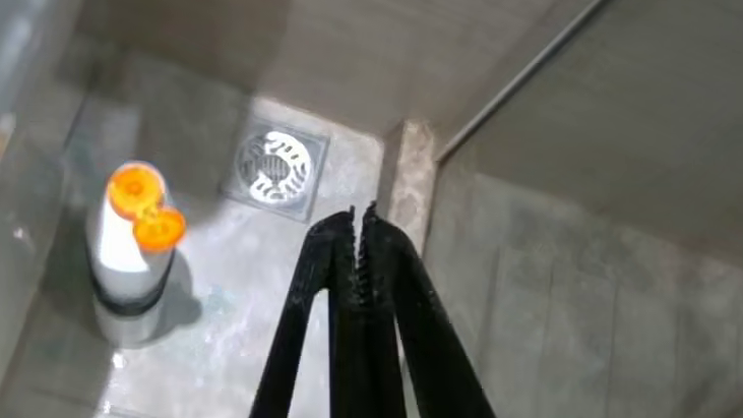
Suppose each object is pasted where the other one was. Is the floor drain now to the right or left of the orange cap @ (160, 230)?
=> left
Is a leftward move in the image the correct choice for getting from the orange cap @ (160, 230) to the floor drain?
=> no
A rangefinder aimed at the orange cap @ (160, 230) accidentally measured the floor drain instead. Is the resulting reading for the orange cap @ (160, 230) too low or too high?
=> too high
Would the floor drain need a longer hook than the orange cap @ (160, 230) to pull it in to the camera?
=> yes
